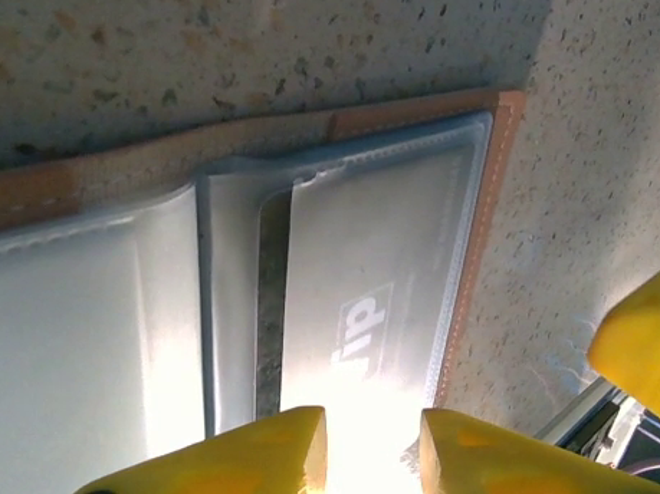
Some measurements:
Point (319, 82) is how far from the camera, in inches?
About 3.8 in.
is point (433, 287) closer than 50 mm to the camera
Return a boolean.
False
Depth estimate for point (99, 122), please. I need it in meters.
About 0.074 m.
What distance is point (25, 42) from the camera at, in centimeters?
About 6.4 cm.
